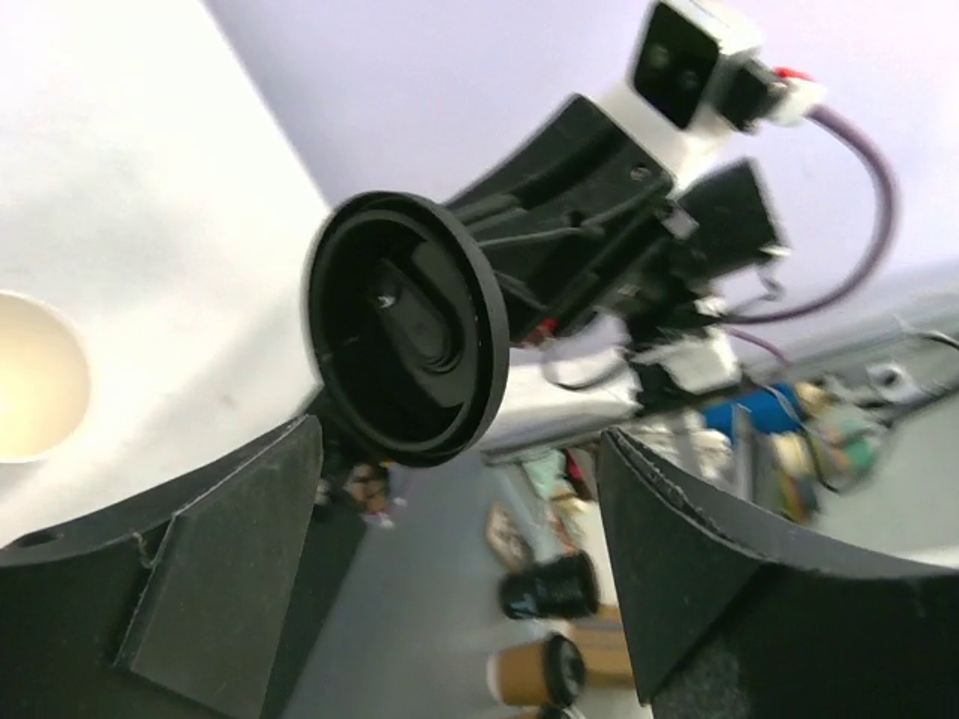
(1) Toward the black lid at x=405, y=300: must the top cup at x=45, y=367 shift left or right in the frame?
Solution: right
(2) would the black lid travel farther from the camera or closer to it on its way to the top cup?
Solution: farther
